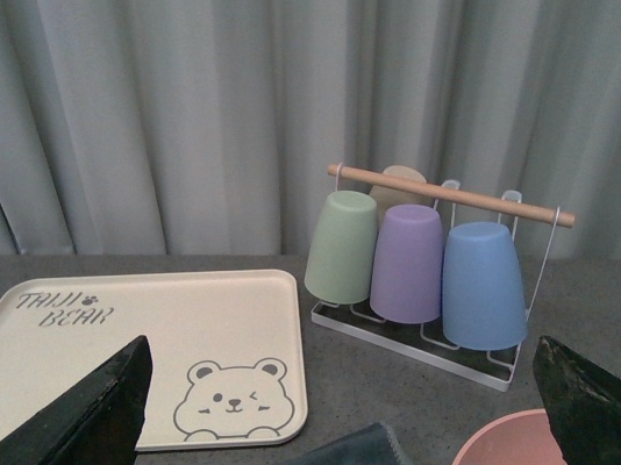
Is the pink bowl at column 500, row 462 located on the left relative to the gripper in this image? -> no
How far forward must the end effector still travel before its fingertips draw even with the pink bowl in m? -> 0.132 meters
up or down in the picture so the gripper points at the pink bowl -> down
